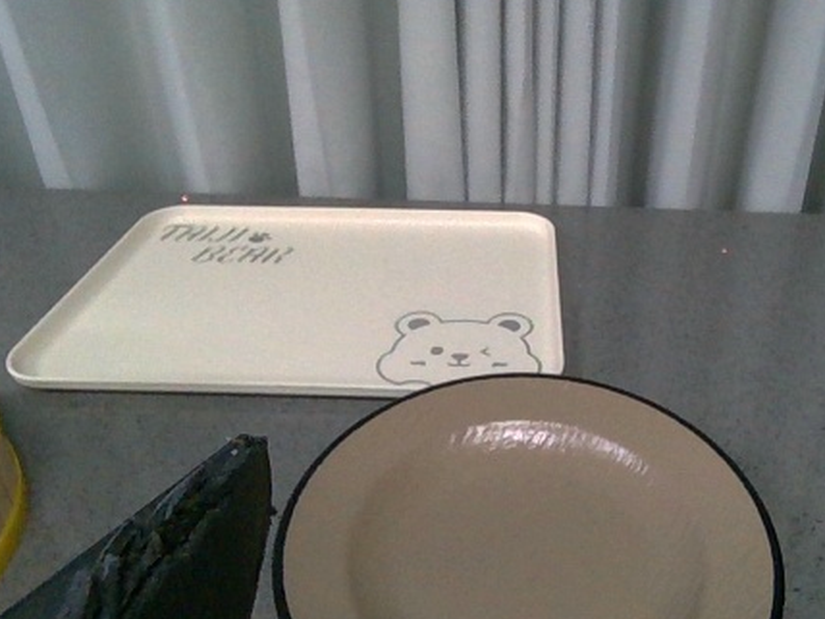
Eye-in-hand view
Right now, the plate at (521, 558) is 0.289 m from the gripper tips.
